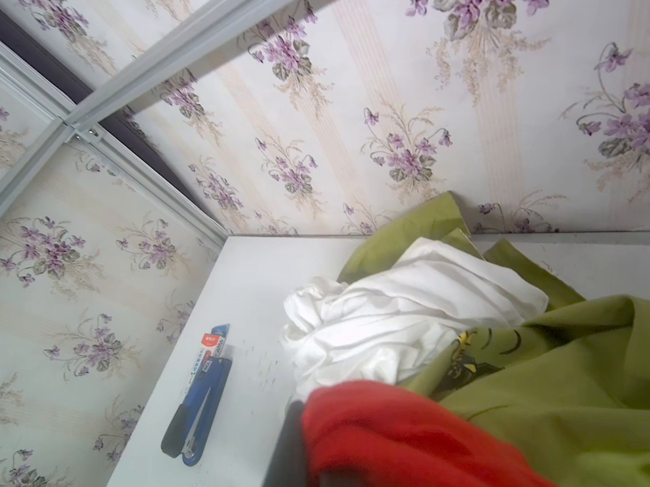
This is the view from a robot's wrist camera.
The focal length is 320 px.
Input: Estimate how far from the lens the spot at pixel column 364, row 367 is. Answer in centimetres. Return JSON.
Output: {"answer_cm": 33.4}
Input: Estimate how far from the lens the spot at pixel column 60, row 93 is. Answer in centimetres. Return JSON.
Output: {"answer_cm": 53.7}
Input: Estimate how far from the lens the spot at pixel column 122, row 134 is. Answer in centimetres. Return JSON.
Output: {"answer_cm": 64.5}
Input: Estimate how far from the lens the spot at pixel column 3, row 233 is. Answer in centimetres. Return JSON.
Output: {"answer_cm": 51.0}
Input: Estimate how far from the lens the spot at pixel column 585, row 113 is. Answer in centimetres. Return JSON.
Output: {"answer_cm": 33.2}
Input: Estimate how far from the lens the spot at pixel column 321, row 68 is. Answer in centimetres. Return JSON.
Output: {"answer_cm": 39.8}
